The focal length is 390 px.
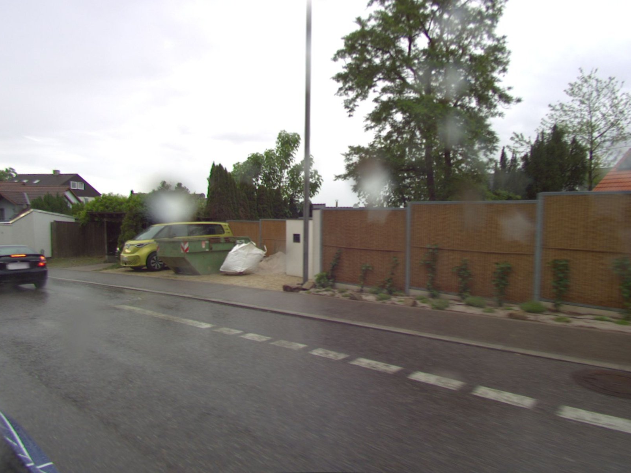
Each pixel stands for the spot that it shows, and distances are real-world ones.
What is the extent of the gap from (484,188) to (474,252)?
10.7 meters

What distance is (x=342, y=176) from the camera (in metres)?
17.1

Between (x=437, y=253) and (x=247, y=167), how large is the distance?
22.3m

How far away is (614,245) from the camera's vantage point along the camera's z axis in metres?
5.90

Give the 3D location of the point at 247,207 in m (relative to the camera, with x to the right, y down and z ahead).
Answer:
(-4.29, -1.77, 24.89)

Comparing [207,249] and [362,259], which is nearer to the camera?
[362,259]

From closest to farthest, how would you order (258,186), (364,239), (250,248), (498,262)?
(498,262), (364,239), (250,248), (258,186)

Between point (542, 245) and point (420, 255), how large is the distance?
89.9 inches

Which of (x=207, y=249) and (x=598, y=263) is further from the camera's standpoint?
(x=207, y=249)

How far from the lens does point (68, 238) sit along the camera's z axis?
23.5 m

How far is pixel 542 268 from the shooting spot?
656 centimetres

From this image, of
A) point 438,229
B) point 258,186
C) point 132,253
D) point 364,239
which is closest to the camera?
point 438,229

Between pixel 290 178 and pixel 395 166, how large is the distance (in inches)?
557

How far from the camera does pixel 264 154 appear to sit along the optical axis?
2998 cm

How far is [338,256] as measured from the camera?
9.61m

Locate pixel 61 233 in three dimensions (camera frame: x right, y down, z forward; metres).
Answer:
(-14.61, -0.19, 22.98)

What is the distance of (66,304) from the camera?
8919 millimetres

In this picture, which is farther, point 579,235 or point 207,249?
point 207,249

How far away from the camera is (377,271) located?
8864 millimetres

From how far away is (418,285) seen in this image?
26.8ft

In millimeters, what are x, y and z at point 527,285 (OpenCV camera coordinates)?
(3696, 834, 6768)

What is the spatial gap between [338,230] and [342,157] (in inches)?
317

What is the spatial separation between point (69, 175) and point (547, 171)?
74774 millimetres
